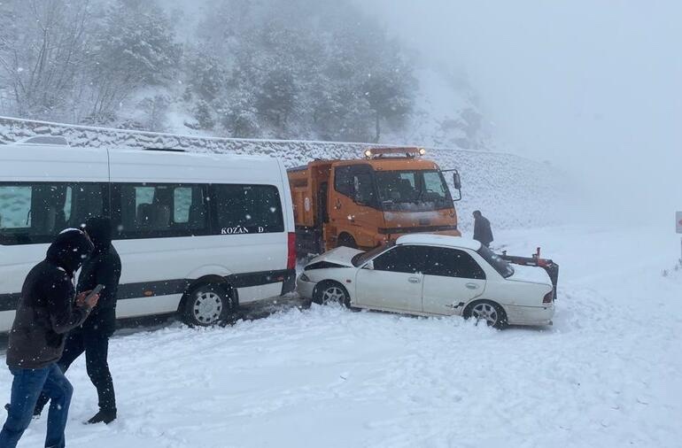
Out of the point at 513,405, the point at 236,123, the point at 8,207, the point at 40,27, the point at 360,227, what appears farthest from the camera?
the point at 236,123

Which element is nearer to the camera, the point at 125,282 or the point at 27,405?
the point at 27,405

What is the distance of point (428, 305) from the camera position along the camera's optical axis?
25.6 feet

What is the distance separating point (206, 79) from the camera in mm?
25125

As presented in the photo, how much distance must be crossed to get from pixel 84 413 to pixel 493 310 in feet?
18.9

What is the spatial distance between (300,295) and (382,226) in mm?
2606

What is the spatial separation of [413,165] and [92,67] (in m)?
16.6

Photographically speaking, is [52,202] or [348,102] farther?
[348,102]

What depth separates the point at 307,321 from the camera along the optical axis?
7.39 m

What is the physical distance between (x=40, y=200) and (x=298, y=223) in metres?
7.65

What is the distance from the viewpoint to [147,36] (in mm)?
22781

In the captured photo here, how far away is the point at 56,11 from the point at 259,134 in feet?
31.8

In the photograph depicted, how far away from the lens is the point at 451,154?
23234 mm

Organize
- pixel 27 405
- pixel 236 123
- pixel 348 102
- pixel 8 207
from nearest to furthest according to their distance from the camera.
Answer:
pixel 27 405, pixel 8 207, pixel 236 123, pixel 348 102

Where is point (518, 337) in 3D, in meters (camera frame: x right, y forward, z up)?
(2.60, 7.12, -1.67)

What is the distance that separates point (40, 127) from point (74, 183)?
684 cm

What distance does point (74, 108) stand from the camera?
18.7 m

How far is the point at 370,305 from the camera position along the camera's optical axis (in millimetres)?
8078

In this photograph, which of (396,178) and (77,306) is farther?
(396,178)

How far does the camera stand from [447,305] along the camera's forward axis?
7719 millimetres

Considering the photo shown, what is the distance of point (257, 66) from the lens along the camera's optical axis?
27281 millimetres

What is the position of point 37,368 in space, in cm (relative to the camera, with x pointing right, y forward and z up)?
(-193, 309, -92)

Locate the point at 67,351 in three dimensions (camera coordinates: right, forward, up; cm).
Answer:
(-227, 404, -106)
